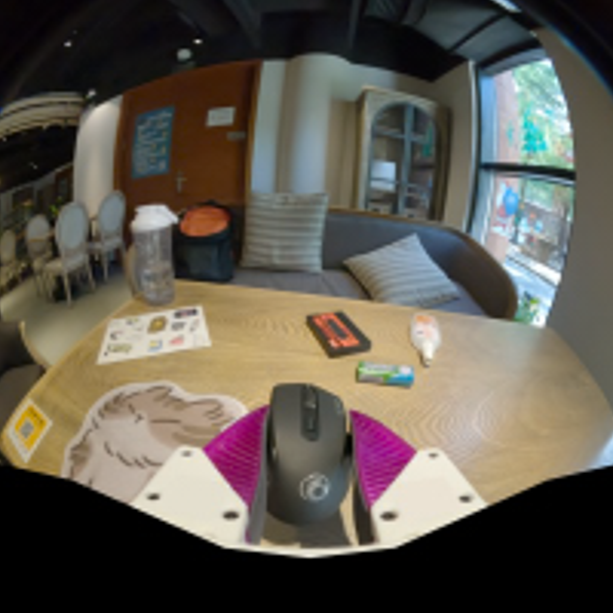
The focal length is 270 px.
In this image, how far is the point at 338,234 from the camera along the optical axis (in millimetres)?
1412

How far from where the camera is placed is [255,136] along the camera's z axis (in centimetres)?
232.0

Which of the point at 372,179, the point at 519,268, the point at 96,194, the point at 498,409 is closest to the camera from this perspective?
the point at 498,409

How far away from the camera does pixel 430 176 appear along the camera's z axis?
2.158 meters

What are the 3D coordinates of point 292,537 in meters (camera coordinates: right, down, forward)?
(-0.014, 0.212, 0.175)

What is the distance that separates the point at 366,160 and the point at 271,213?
1268 mm

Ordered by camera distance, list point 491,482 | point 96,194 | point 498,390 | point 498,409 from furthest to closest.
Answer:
point 96,194 → point 498,390 → point 498,409 → point 491,482

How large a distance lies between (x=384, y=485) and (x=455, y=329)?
1.824 ft

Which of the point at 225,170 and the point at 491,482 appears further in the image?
the point at 225,170

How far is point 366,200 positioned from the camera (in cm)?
223.7

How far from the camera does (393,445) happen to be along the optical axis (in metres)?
0.108

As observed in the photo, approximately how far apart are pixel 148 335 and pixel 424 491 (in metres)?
0.502

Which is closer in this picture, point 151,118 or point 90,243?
point 151,118

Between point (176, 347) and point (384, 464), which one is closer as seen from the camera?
point (384, 464)

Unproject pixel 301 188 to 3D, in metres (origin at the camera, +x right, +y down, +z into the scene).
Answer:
(-0.048, -1.161, 2.464)

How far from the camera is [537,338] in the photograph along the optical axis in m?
0.522

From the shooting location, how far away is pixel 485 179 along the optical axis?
1605 mm

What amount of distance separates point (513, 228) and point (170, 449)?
2.128 m

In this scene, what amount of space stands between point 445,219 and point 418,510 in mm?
2606

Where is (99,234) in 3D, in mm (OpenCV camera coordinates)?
(-2498, -892, 2411)

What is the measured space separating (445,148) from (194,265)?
7.689ft

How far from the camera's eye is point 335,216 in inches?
54.95

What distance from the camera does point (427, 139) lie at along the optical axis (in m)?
1.934
